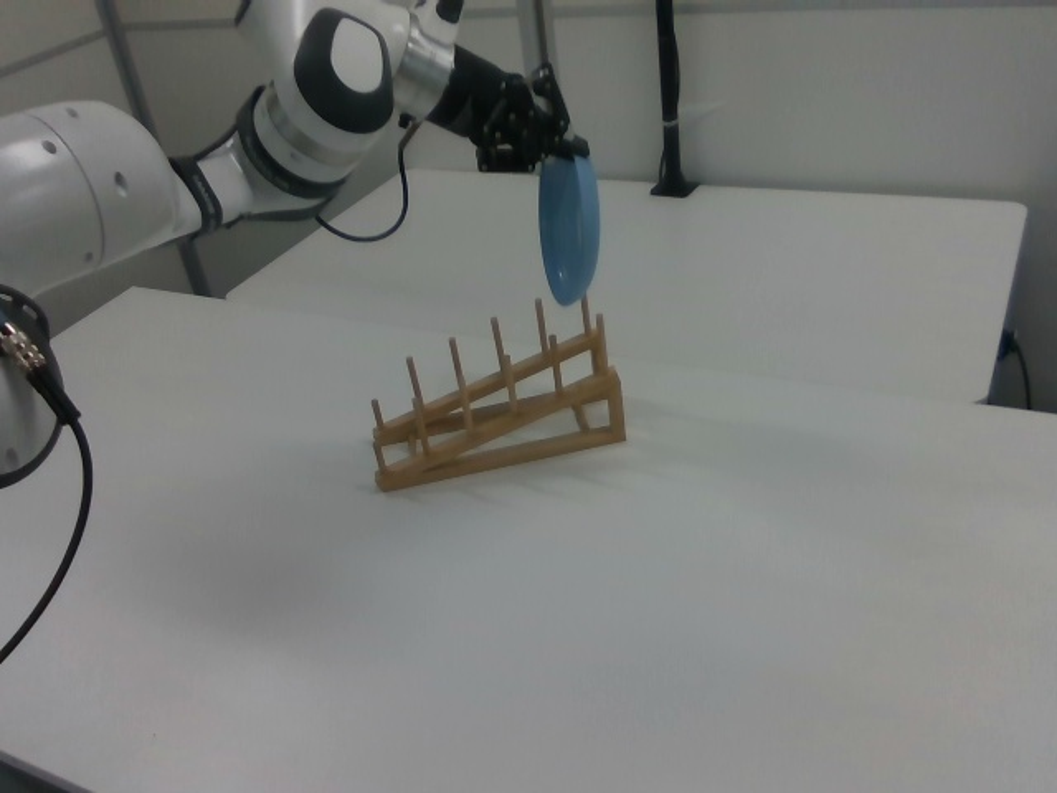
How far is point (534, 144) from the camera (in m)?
1.01
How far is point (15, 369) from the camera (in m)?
0.56
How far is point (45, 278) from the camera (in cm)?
63.4
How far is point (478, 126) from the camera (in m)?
0.95
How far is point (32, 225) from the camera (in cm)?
60.9
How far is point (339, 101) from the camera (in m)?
0.80
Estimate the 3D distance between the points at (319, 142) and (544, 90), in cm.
24.5
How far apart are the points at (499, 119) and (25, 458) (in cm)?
56.9
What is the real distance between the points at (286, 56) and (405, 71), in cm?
11.7
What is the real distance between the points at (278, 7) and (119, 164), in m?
0.25
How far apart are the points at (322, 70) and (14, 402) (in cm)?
37.6
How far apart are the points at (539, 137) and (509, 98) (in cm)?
7.2
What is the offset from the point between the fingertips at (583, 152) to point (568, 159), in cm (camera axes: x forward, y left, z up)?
-0.4, 1.6, -0.8
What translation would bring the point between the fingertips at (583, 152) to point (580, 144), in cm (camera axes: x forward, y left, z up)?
-1.8, 0.4, 0.4
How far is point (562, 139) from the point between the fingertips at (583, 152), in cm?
3.7
